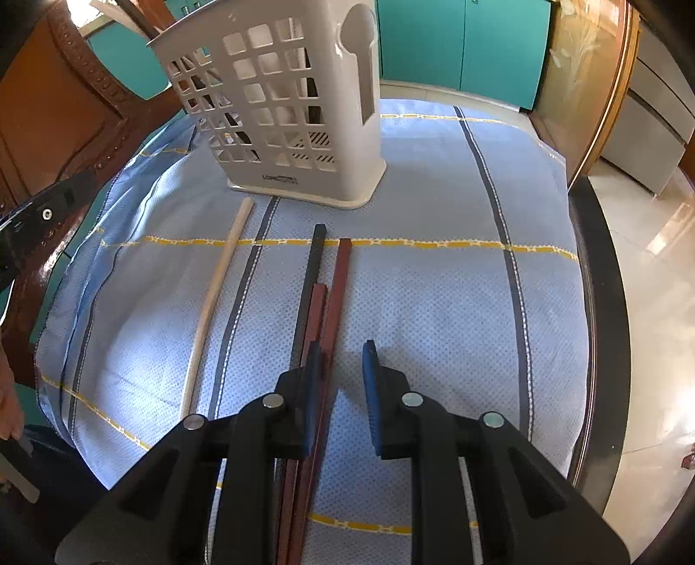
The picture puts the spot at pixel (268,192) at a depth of 198 millimetres.
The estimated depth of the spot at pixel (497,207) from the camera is 160 millimetres.
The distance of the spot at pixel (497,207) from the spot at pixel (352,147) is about 107 millimetres.
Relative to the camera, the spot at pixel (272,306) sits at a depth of 151 millimetres.
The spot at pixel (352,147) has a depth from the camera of 141 millimetres.
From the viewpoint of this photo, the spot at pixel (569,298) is 122 millimetres away.
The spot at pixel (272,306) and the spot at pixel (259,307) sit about 8 millimetres from each other.
